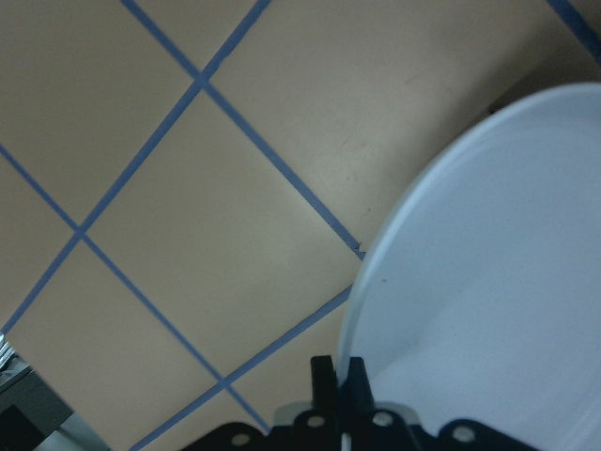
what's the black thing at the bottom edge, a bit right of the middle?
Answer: the gripper
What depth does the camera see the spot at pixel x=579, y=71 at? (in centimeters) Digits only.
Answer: 34.2
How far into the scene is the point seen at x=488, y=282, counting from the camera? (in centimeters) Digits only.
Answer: 21.3
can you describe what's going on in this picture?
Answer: the camera is looking down at a tan tiled surface with blue lines between the tiles. a big, smooth white object with a curved rim fills the right side, and the black gripper is at the bottom, right at its edge. part of a dark and silvery object shows in the lower left corner.
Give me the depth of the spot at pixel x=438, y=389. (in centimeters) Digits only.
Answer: 21.5
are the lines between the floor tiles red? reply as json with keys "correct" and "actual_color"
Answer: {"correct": false, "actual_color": "blue"}
